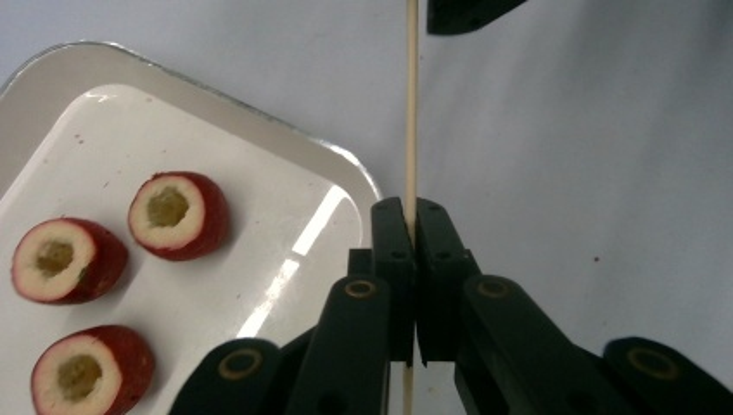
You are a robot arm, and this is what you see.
- Say how far the tray @ (52, 59) is from pixel (562, 282). Measure in inches. Answer in a sentence.
- They're about 8.1 inches apart.
- What's the camera's distance to the tray @ (52, 59) (inches)? Answer in a sentence.
- It's roughly 5.5 inches from the lens.
- Tell me the distance from the viewpoint to pixel (170, 370). Measure in inches. Tell me briefly.
- About 5.1 inches.
- Depth-wise, which is further back, pixel (204, 201) or pixel (464, 142)? Tell me briefly.
- Pixel (464, 142), I'd say.
- How much distance separates the camera from pixel (685, 319) (inches)? Tell me briefly.
- Somewhere near 5.1 inches.
